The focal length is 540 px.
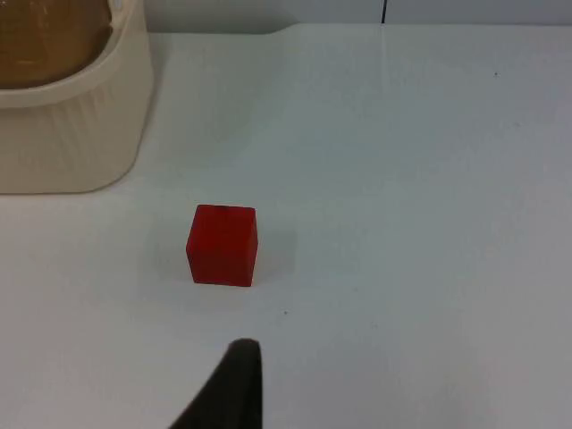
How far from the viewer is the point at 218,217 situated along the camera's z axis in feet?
1.48

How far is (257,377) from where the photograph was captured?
99 mm

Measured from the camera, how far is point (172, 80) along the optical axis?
2.175 feet

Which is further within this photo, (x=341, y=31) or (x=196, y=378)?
(x=341, y=31)

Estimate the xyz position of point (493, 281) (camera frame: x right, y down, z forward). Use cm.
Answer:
(17.6, 4.3, 46.2)

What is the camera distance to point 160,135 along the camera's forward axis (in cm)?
59.7

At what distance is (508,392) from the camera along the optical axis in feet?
1.31

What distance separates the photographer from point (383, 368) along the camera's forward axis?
41.3 centimetres

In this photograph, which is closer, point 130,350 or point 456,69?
point 130,350

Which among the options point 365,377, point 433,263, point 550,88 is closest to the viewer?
point 365,377

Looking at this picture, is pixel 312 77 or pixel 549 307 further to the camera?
pixel 312 77

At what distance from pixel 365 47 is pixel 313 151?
21.1 centimetres

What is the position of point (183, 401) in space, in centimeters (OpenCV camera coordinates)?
(-7.4, 12.6, 40.0)

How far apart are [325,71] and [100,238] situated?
1.113ft

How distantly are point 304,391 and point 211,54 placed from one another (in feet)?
1.53

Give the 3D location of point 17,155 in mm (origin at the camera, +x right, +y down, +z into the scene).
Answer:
(-238, -67, 490)

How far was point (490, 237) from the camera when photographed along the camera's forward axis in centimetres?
49.3

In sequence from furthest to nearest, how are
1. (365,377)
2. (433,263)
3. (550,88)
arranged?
(550,88), (433,263), (365,377)

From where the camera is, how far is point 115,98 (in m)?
0.49

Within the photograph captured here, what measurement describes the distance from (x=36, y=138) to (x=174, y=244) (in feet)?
0.49

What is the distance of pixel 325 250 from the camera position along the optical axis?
1.601 feet

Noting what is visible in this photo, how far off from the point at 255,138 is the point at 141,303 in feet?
0.75

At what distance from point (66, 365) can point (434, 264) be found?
0.31 meters
